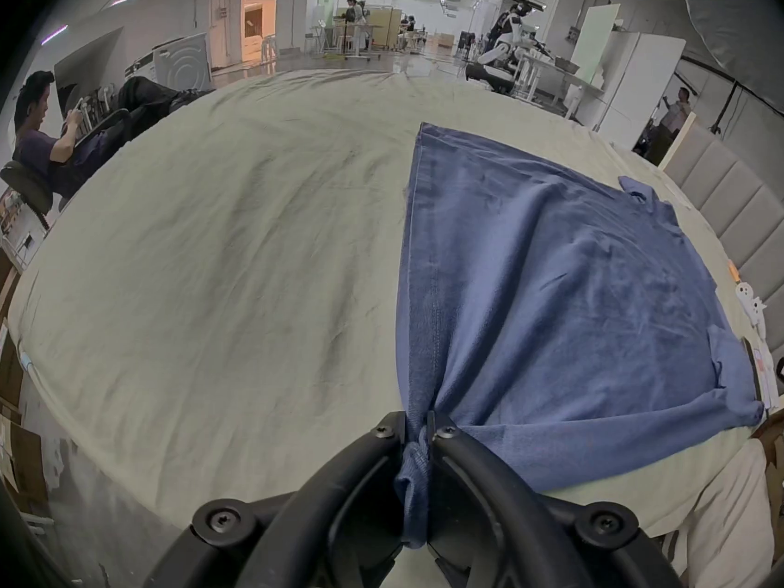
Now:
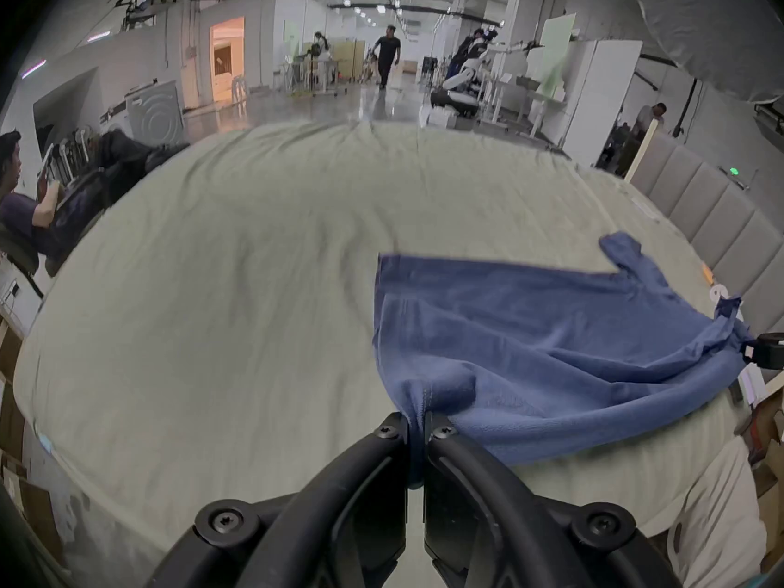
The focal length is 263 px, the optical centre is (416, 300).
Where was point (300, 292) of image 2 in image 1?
[319, 191]
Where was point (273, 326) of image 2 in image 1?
[283, 219]
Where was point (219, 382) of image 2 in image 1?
[209, 273]
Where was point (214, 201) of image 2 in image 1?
[238, 123]
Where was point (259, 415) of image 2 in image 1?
[247, 308]
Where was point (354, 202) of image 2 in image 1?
[386, 127]
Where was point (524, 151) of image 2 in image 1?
[561, 119]
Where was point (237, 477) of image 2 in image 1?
[203, 381]
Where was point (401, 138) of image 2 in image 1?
[437, 87]
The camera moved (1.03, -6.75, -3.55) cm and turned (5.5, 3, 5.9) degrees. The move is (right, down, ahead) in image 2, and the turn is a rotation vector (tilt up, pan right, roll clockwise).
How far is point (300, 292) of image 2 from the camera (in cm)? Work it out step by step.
Same point in image 1: (319, 191)
Lens distortion: too large to triangulate
Estimated depth ≈ 28.3 cm
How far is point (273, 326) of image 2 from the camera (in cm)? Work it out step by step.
Same point in image 1: (283, 219)
Lens distortion: too large to triangulate
Estimated depth ≈ 25.0 cm
